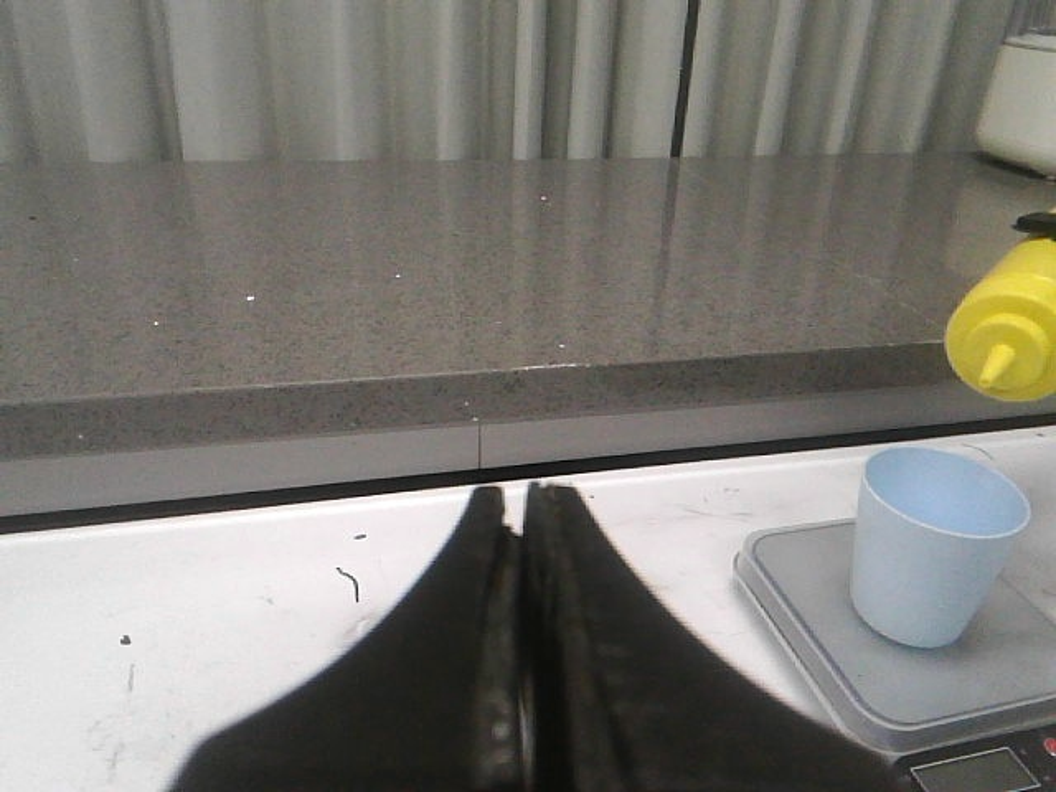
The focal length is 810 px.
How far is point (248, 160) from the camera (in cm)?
109.5
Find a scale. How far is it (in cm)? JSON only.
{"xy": [962, 713], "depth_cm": 38.6}
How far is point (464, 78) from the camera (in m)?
1.11
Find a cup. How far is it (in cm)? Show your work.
Location: (911, 551)
Edges: (873, 625), (966, 458)
Size in the image = sqrt((966 - 873)^2 + (625 - 458)^2) = 191 px
Physical size ≈ 10.0 cm
Distance = focal length * physical size / size in the image = 810 * 10.0 / 191 = 42.4 cm
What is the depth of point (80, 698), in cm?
42.0
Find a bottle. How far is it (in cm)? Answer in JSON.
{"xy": [1002, 325], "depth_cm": 40.7}
